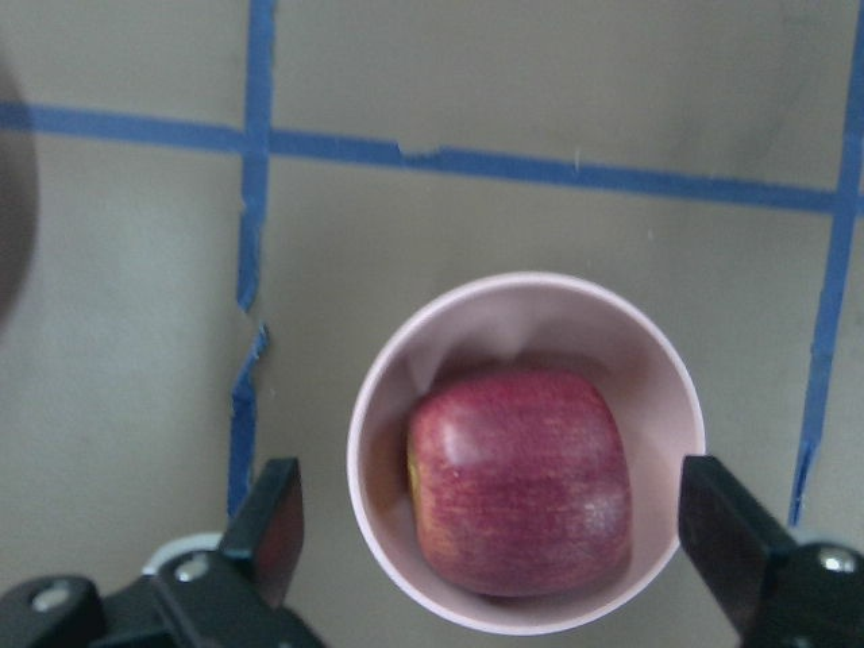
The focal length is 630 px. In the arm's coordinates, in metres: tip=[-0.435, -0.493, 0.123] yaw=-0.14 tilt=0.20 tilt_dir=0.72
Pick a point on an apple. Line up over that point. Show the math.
Apple: pixel (520, 481)
Going straight down, the gripper lands at: (460, 429)
Error right in the image ~ 0.019 m
Error up in the image ~ -0.016 m
Image right, in the arm's axes = (cos(yaw), sin(yaw)) = (cos(-0.14), sin(-0.14)) = (0.990, -0.140)
Image up, in the arm's axes = (-sin(yaw), cos(yaw)) = (0.140, 0.990)
Move = error right * image right + error up * image up = 0.019 * (0.990, -0.140) + (-0.016) * (0.140, 0.990) = (0.017, -0.018) m
New position = tip + move = (-0.435, -0.493) + (0.017, -0.018) = (-0.418, -0.511) m
Length of the move = sqrt(0.017**2 + (-0.018)**2) = 0.025 m
Lined up before the move (within 0.02 m)? 0.025 >= 0.02, so no
